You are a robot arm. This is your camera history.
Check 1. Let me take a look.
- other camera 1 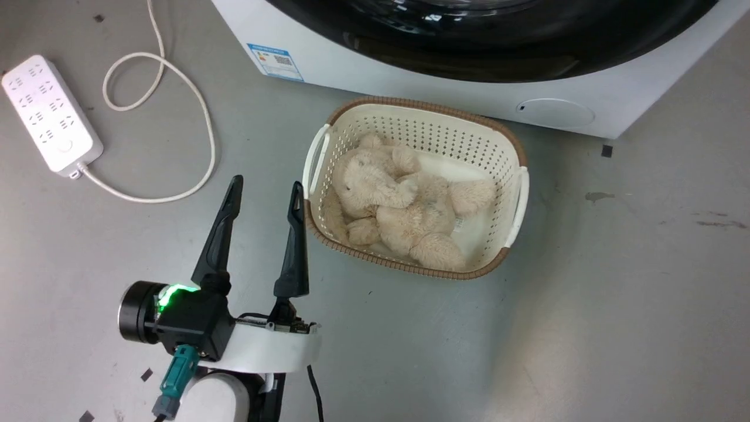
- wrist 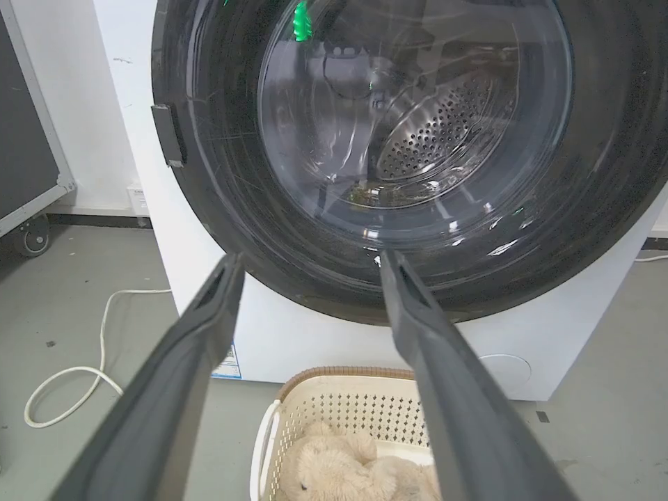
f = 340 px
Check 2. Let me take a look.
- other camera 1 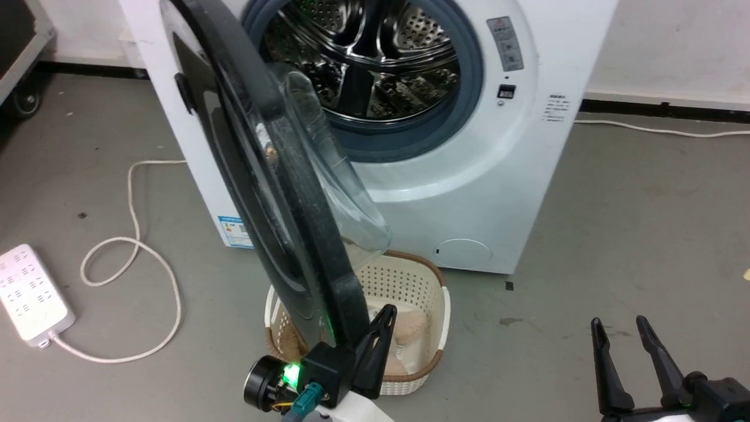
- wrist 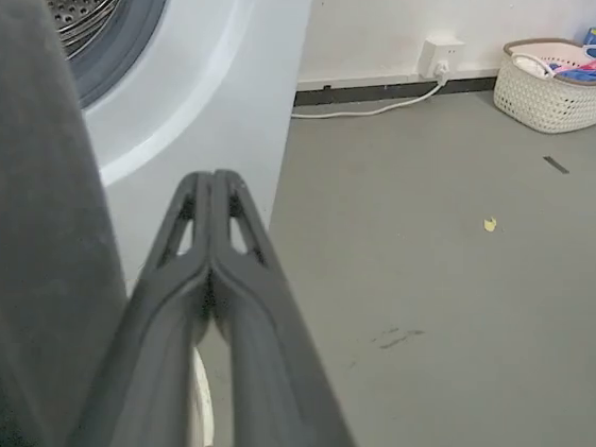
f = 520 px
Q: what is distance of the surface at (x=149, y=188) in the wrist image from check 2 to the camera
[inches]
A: About 20.9 inches.
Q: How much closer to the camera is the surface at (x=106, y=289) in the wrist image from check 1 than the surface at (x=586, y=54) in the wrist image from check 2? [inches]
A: 19.6 inches.
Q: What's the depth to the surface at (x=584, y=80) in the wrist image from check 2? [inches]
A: About 49.6 inches.
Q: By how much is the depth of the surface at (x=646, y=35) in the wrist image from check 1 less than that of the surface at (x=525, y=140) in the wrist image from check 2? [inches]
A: 40.2 inches.
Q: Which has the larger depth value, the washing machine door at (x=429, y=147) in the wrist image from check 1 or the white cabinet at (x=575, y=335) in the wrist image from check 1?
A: The white cabinet.
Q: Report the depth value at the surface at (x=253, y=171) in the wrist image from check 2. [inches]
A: About 22.6 inches.
